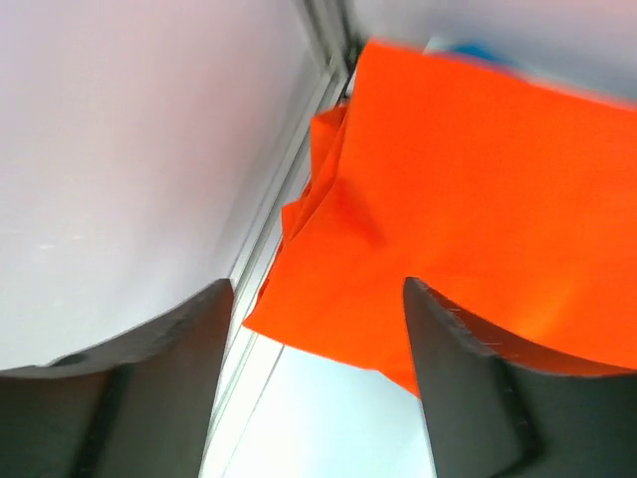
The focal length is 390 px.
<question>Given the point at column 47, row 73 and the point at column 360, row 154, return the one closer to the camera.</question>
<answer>point at column 47, row 73</answer>
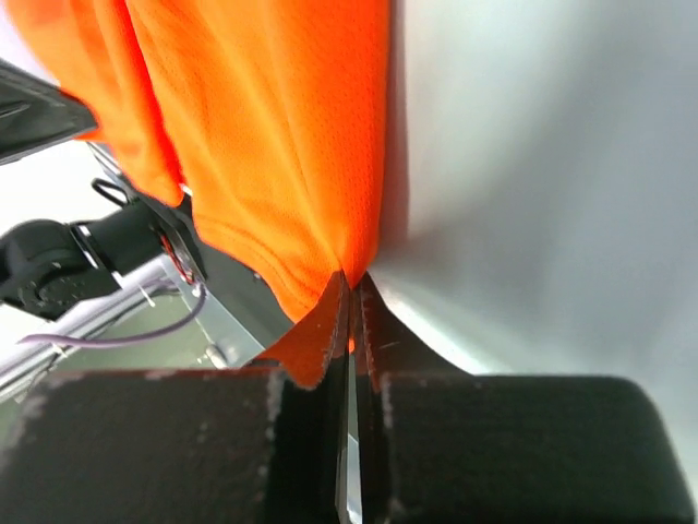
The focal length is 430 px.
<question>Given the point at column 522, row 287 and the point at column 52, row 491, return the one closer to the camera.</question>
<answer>point at column 52, row 491</answer>
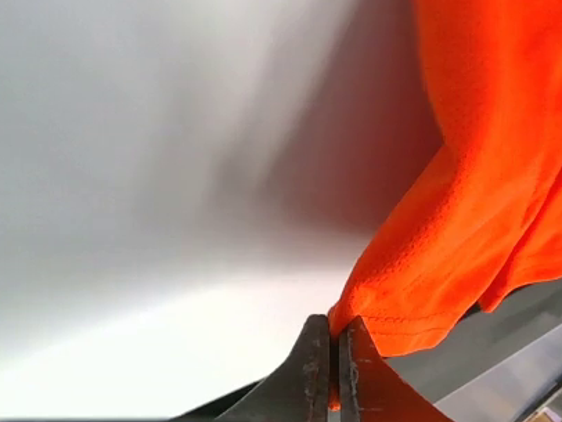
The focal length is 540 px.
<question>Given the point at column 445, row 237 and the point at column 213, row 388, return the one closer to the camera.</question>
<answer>point at column 445, row 237</answer>
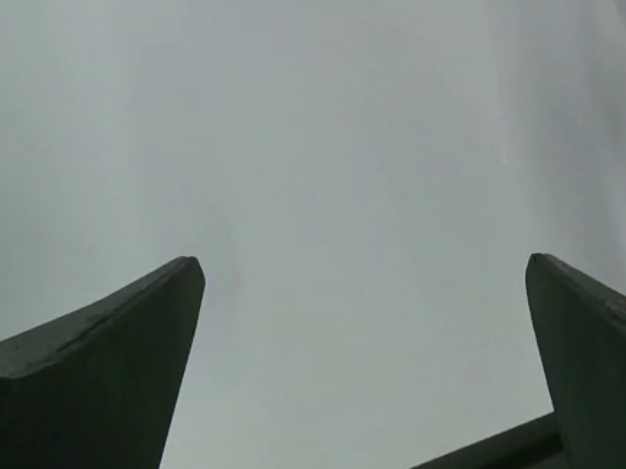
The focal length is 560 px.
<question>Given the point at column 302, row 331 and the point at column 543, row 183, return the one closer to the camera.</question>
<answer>point at column 302, row 331</answer>
